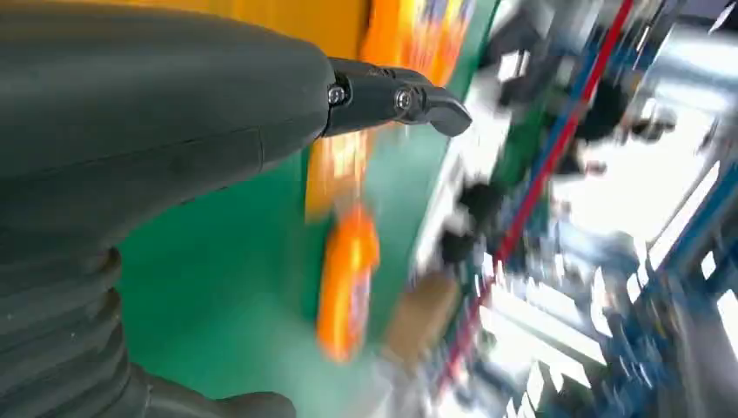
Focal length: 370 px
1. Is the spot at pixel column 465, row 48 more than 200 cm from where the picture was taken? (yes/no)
No.
